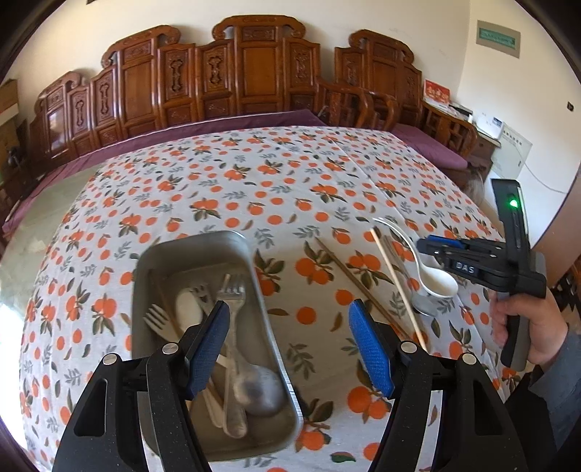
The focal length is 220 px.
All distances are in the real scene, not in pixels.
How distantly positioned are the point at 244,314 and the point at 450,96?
2.10 metres

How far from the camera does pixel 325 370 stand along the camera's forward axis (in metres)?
0.19

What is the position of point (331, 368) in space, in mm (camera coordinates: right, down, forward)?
(40, 116, 189)

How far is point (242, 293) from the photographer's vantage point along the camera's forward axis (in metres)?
0.23

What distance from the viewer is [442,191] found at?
1.428 feet

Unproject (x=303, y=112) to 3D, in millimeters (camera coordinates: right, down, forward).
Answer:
(72, -757, 1088)

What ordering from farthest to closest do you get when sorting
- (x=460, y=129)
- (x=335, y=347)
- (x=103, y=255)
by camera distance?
(x=460, y=129), (x=103, y=255), (x=335, y=347)

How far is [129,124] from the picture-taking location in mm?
897

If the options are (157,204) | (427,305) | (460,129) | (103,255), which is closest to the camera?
(427,305)

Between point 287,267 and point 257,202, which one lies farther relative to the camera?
point 257,202

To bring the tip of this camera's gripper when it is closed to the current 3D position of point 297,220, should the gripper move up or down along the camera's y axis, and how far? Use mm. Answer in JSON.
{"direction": "up", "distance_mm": 74}

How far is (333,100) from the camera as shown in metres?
0.90

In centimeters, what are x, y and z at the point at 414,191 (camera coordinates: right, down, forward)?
(26.5, -11.9, 41.4)

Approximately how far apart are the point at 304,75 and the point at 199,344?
1.38 m

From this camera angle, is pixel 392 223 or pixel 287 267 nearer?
pixel 287 267

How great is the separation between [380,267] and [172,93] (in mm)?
1310

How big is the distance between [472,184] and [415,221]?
5.144 ft

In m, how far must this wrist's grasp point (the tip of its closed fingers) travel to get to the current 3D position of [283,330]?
0.10

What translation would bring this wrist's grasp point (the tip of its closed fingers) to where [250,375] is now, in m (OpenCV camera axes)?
(-0.034, 0.077, 0.039)

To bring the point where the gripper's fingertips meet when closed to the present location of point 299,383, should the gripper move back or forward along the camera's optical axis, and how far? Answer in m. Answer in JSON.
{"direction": "forward", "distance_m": 0.048}

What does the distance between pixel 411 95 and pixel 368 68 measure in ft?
1.28

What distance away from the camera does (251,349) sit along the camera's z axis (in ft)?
0.65

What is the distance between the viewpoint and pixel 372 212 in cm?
35.0

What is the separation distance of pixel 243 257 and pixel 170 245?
83 mm

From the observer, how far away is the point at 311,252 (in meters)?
0.29

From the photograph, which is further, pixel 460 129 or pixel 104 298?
pixel 460 129

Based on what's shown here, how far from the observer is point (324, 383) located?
179 mm
